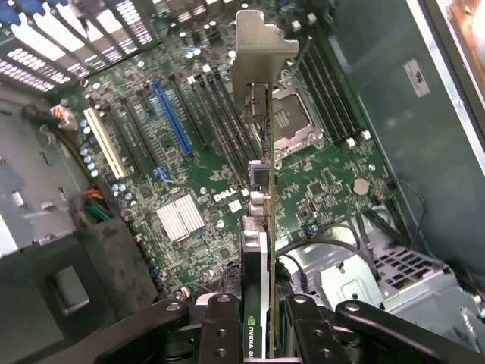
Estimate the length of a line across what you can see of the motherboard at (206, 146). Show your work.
Actual span ≈ 31.1 cm
Edge pixels: (105, 195), (345, 80)
Apparent span = √((345 - 105)² + (195 - 80)²) = 266 px
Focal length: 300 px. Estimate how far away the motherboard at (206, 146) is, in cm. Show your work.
Distance from the camera = focal length × actual span / apparent span = 300 × 31.1 / 266 = 35.1 cm
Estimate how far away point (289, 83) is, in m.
0.351
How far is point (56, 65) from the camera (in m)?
0.299
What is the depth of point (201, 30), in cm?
34.7
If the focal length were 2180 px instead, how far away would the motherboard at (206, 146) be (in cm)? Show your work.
Distance from the camera = focal length × actual span / apparent span = 2180 × 31.1 / 266 = 254.9 cm
